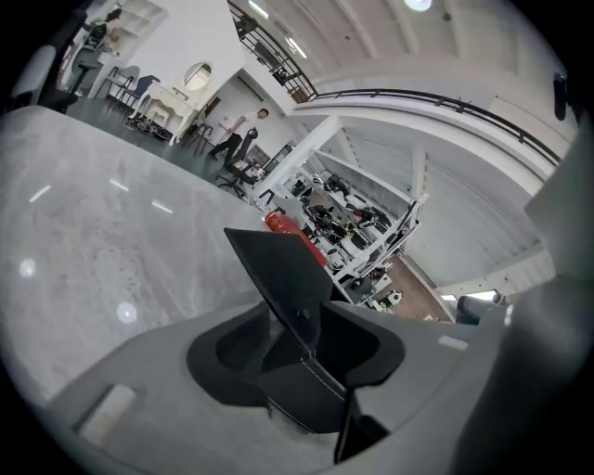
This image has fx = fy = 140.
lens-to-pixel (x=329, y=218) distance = 1.52 metres
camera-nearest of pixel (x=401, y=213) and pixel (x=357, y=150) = pixel (x=401, y=213)
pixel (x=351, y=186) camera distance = 2.19 metres
